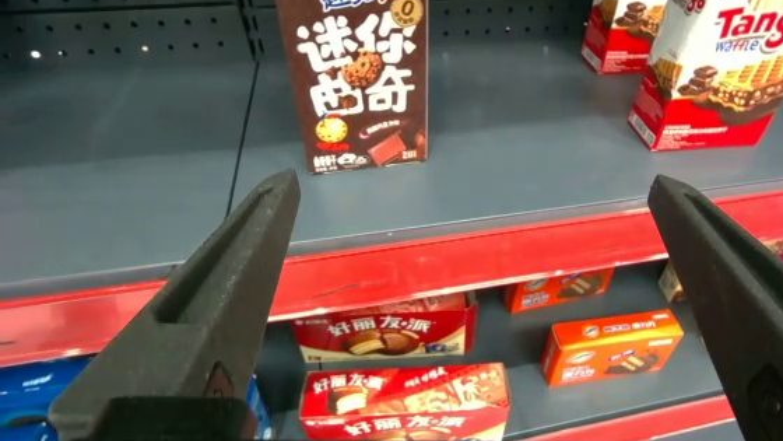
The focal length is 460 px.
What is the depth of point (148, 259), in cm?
25.5
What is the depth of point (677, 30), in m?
0.284
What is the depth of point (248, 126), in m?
0.359
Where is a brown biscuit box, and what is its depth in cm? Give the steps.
Location: (350, 53)
Endpoints: (288, 60), (427, 60)
Size in pixels = 427 - 288 = 139 px
Real size ≈ 7.8 cm
Depth = focal length * real size / size in pixels = 460 * 7.8 / 139 = 25.8 cm
